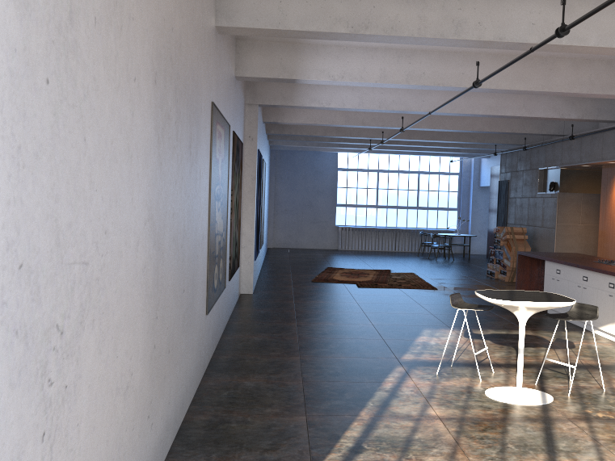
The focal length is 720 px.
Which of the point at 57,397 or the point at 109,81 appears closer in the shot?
the point at 57,397

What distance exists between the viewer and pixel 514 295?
654cm

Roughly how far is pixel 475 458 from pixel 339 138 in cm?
1627

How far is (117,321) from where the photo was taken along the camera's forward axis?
10.8 feet

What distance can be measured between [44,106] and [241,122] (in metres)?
9.73

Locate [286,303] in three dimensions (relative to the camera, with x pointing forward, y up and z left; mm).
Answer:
(12111, -1244, 351)

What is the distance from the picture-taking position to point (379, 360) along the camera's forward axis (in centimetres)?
795

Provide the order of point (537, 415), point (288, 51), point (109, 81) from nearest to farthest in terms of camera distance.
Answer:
point (109, 81) < point (537, 415) < point (288, 51)

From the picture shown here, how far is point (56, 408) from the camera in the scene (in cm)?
241

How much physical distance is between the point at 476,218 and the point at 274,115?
12481mm

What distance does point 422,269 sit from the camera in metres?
19.4

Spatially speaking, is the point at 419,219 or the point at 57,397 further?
the point at 419,219

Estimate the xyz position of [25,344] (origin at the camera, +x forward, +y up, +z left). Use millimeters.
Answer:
(2109, -331, 816)

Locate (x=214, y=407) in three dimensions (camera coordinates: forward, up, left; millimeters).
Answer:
(6017, -1484, 776)

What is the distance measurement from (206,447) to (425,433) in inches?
65.5

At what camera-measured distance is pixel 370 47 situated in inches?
401

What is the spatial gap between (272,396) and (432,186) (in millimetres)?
20899

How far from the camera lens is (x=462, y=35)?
7.30 meters

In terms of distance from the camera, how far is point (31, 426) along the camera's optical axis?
7.16 feet

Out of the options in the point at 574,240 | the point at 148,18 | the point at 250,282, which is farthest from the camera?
the point at 574,240

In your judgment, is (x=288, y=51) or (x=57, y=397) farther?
(x=288, y=51)

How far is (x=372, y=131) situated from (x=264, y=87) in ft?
20.7

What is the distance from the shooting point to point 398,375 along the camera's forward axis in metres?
7.27
